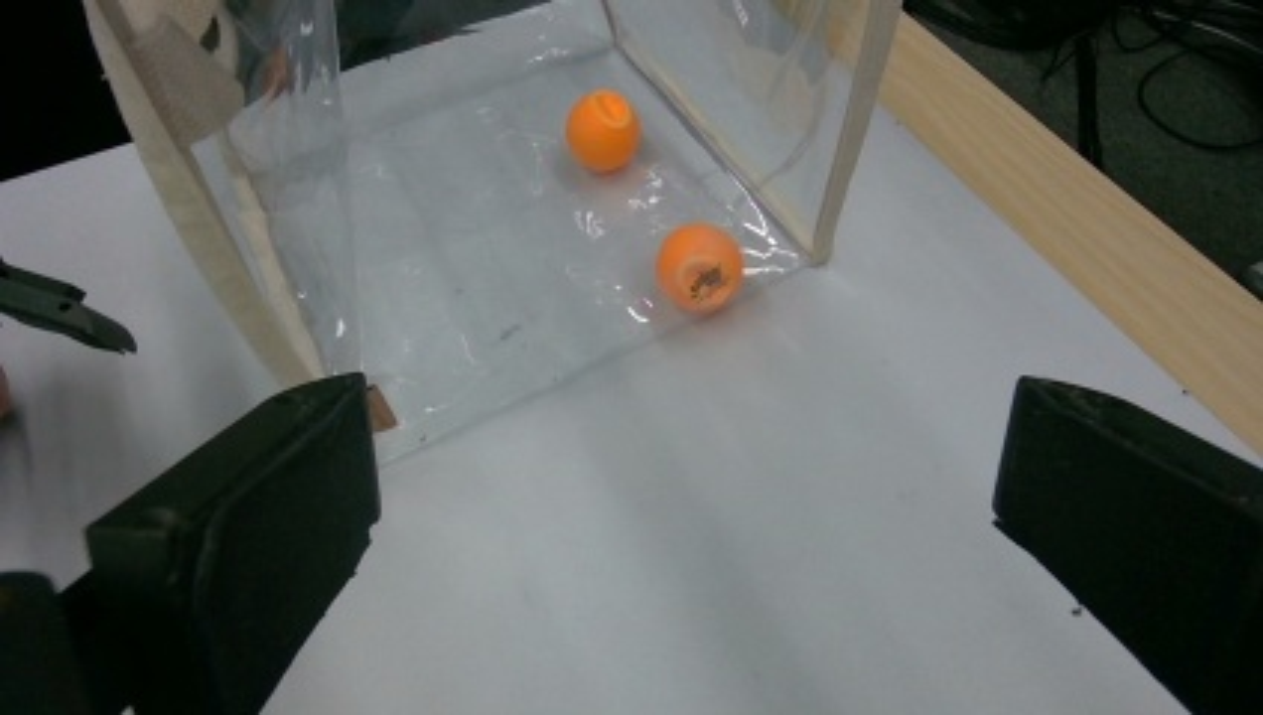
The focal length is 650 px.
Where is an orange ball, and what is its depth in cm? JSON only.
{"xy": [603, 126], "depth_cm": 34.3}
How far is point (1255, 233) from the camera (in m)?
1.13
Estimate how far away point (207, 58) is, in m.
0.16
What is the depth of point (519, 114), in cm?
38.3
